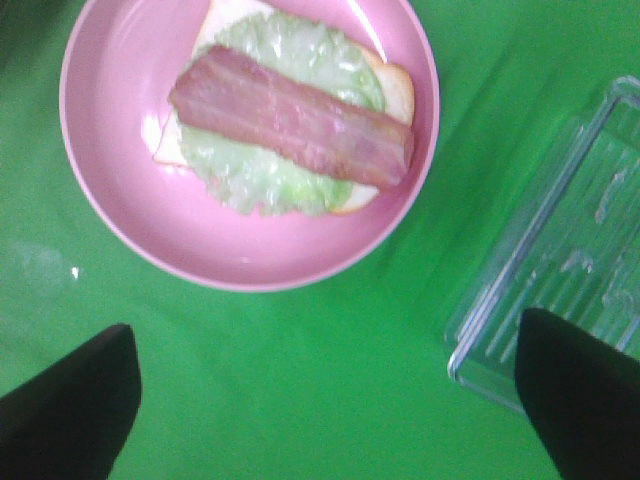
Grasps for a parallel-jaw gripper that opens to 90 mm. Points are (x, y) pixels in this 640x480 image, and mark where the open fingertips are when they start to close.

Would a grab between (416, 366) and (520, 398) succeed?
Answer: Yes

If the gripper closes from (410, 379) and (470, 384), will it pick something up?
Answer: No

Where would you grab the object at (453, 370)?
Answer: [[458, 393], [477, 251]]

